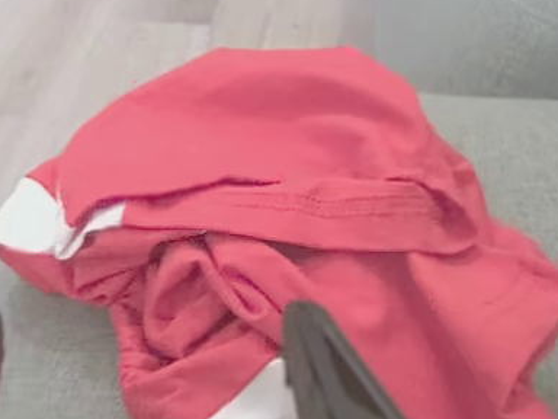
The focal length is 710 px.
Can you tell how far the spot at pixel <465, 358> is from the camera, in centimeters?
19.9 centimeters
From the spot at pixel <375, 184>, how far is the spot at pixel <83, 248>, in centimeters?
9.6 centimeters
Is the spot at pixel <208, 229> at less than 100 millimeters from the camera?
no
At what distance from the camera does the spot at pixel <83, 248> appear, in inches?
9.1 inches
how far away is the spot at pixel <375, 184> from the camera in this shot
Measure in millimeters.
236 millimeters
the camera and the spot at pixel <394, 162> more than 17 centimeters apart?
yes
